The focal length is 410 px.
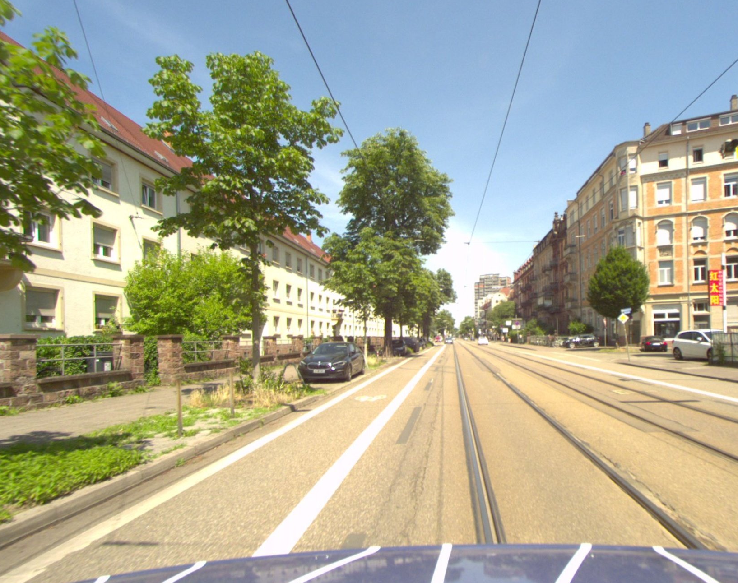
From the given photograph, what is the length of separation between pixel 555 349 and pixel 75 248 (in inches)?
1562

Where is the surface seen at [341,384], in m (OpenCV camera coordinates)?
(-0.83, 3.47, 15.42)

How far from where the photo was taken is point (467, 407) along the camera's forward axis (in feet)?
31.4

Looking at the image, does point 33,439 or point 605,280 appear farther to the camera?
point 605,280

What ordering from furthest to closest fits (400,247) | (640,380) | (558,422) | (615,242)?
(615,242)
(400,247)
(640,380)
(558,422)

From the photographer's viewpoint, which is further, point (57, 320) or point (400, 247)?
point (400, 247)

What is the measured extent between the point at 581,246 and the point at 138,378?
173 ft

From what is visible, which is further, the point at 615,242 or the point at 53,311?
the point at 615,242

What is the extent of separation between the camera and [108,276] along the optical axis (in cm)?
2035

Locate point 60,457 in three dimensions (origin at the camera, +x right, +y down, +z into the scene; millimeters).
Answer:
(-4234, 2399, 6557)

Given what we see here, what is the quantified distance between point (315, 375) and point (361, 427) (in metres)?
7.09

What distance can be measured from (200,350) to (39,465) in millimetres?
10542

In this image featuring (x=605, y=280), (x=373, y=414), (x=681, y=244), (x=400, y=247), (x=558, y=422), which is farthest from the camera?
(x=681, y=244)

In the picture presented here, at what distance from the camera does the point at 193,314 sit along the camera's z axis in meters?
20.1

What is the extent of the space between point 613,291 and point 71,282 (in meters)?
34.3

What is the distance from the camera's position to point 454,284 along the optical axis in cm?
7091

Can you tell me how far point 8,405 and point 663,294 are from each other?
1694 inches

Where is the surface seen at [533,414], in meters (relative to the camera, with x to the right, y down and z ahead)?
(3.68, 2.70, 8.31)

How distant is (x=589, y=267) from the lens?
4818 centimetres

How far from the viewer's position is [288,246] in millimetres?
39767

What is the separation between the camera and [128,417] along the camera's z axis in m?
9.51

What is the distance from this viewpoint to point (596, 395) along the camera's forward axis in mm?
10387

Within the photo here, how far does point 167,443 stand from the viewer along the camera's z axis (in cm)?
696
